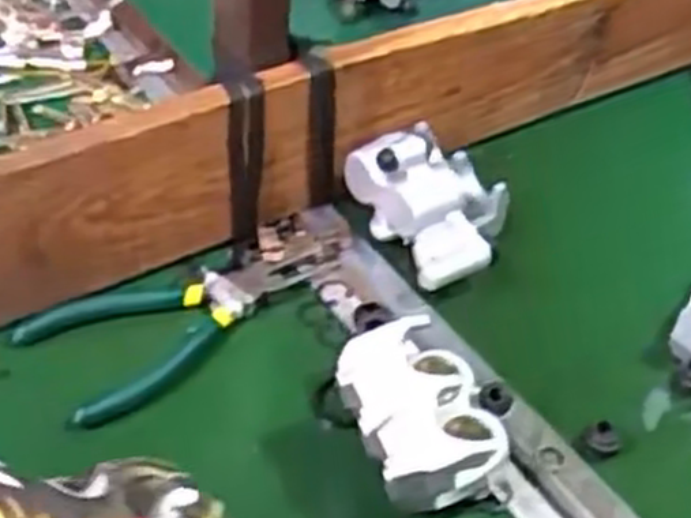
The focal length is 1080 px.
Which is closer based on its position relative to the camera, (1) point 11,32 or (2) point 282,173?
(2) point 282,173

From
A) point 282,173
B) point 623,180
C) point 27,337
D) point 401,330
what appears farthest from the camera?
point 623,180

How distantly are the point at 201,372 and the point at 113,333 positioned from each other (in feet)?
0.17

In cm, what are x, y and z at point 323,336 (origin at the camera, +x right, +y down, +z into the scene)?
(-1.1, 4.0, 56.1)

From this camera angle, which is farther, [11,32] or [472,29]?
[11,32]

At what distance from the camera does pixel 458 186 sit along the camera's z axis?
59.0 centimetres

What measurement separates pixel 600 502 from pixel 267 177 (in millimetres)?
243

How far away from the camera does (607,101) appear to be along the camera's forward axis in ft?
2.43

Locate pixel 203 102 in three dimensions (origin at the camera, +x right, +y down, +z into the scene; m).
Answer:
(-0.069, -0.077, 0.538)

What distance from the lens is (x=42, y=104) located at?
27.24 inches

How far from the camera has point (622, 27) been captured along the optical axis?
69.7 centimetres

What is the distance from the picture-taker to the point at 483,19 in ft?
2.07

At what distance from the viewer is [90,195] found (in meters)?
0.52

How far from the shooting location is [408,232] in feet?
1.91

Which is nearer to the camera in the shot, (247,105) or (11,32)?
(247,105)

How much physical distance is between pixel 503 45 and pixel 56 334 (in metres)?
0.30

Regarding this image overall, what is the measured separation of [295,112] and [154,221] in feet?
0.30

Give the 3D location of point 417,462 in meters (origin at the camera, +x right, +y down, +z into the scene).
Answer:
(0.030, 0.083, 0.439)

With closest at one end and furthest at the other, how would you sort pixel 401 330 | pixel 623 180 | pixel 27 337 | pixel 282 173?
pixel 401 330 → pixel 27 337 → pixel 282 173 → pixel 623 180

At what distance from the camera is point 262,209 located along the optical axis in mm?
602

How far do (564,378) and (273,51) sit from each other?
0.799 ft

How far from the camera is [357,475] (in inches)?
19.89

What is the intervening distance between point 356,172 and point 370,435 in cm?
18.2
